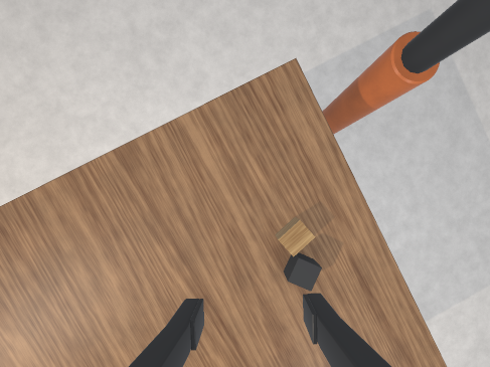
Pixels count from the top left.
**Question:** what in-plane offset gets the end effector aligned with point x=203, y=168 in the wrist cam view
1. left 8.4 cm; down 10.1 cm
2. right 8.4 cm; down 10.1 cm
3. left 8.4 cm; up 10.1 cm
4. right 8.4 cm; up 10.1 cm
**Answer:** 3

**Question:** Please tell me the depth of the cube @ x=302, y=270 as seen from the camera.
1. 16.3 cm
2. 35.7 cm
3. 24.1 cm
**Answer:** 2

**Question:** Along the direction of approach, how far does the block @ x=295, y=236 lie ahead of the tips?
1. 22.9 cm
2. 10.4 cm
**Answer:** 1

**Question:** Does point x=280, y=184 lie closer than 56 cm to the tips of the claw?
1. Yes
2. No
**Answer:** 1

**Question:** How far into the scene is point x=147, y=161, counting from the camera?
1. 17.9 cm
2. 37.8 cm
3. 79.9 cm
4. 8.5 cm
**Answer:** 2

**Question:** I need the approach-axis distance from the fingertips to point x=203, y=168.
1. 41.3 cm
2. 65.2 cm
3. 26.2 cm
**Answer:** 3

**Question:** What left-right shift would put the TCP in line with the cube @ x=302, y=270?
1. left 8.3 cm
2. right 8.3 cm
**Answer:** 2

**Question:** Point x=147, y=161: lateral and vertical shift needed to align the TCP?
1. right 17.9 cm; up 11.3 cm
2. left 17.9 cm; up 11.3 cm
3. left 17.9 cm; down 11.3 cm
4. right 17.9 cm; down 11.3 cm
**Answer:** 2

